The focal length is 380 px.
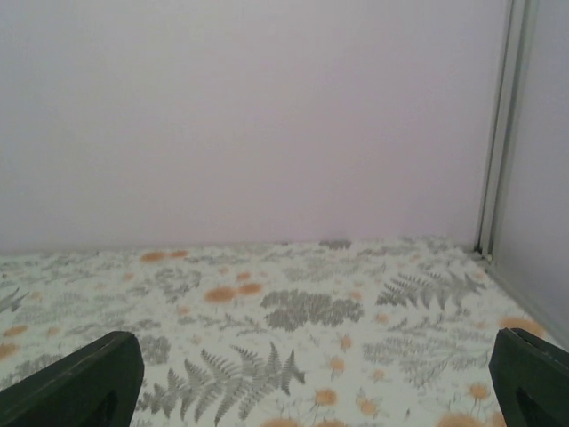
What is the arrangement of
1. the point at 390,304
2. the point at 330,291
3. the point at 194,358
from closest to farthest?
the point at 194,358, the point at 390,304, the point at 330,291

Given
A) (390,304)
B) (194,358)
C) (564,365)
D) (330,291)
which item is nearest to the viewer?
(564,365)

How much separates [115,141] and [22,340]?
1.000ft

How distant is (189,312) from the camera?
0.476m

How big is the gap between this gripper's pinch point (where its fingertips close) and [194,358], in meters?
0.339

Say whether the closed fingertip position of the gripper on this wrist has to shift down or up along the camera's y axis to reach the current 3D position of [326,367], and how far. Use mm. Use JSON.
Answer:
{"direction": "down", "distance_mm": 117}

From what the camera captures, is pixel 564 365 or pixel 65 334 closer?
pixel 564 365

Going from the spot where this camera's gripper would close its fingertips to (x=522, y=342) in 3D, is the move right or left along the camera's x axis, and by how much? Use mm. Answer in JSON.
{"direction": "right", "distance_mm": 44}

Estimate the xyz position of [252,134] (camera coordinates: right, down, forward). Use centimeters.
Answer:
(-5.0, -12.3, 60.4)

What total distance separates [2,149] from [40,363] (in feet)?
1.245

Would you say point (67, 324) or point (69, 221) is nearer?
point (67, 324)

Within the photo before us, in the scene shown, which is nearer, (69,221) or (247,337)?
(247,337)

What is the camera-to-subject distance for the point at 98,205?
25.47 inches

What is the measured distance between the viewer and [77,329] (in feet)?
1.494

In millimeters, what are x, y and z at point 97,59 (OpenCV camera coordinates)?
(-269, -223, 571)

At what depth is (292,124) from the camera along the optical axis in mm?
598

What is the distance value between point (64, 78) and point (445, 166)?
0.602 meters

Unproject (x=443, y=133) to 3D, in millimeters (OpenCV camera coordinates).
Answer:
(256, -128, 598)

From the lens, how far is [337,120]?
594mm

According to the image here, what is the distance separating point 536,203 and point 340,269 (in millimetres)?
293

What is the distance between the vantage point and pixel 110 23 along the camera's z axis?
0.554 metres

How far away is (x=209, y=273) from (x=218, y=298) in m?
0.073

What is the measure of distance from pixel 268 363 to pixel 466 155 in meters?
0.459

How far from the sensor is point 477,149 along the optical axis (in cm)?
60.5

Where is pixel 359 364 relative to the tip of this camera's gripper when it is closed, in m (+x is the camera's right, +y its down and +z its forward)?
(0.066, 0.114, 0.277)

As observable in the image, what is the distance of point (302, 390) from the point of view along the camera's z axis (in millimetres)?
345

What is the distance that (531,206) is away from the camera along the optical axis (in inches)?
20.64
